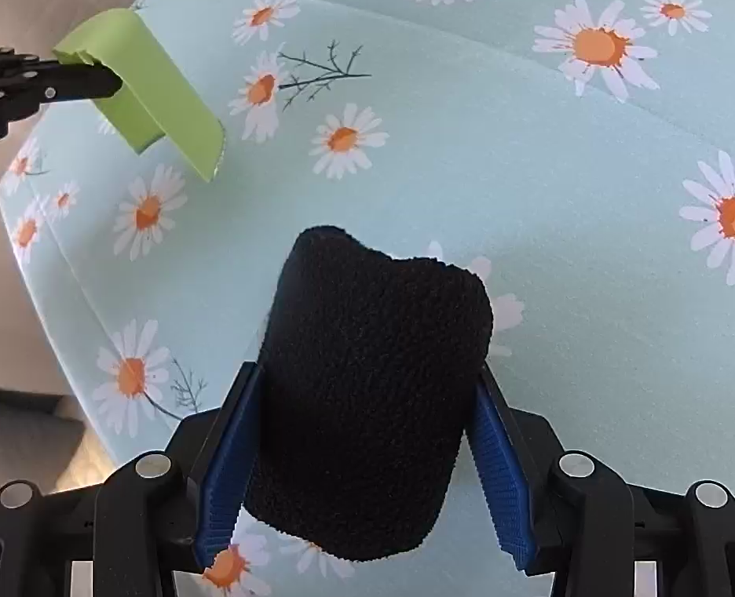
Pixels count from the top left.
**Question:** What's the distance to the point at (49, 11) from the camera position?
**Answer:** 455 millimetres

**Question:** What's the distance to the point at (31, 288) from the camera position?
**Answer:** 300 millimetres

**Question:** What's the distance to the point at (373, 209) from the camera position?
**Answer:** 206 millimetres

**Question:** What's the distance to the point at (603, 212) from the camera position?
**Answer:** 168 millimetres

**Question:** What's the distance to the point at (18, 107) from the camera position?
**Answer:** 154 millimetres

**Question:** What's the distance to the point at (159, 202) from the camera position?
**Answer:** 263 millimetres

